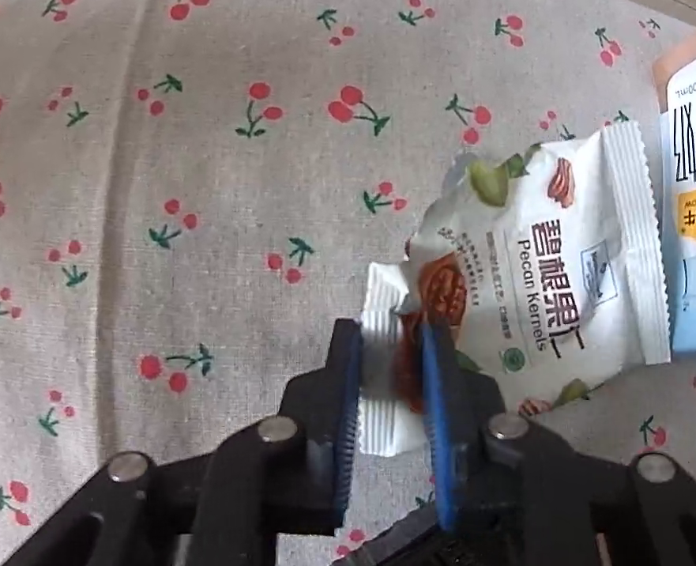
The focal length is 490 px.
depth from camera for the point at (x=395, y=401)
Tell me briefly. 0.119 m or so.
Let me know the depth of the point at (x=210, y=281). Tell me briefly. Roughly 0.122 m from the viewpoint.
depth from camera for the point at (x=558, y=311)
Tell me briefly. It's 0.125 m away.
